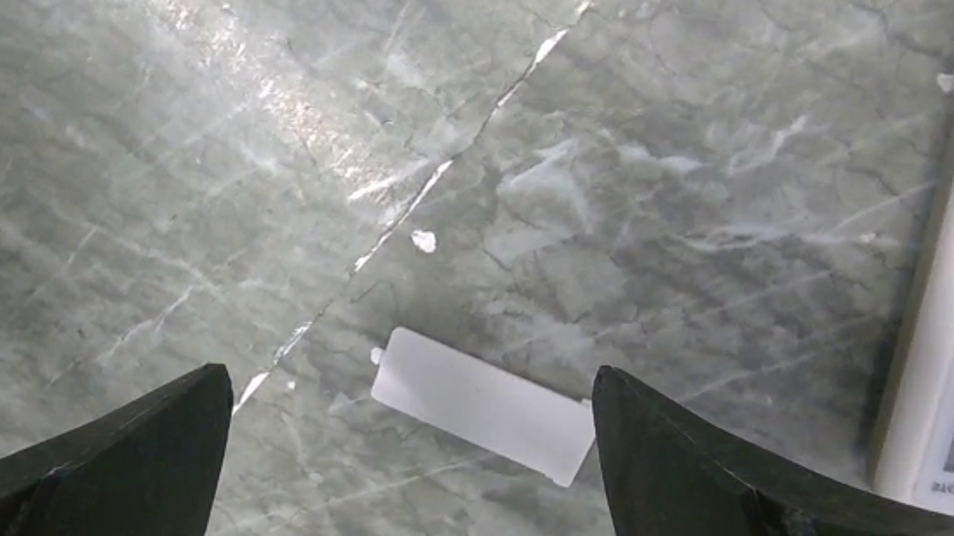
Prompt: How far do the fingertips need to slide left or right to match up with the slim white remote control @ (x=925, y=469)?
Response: Right by 114 mm.

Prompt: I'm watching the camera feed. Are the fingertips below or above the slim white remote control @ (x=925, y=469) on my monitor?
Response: Above.

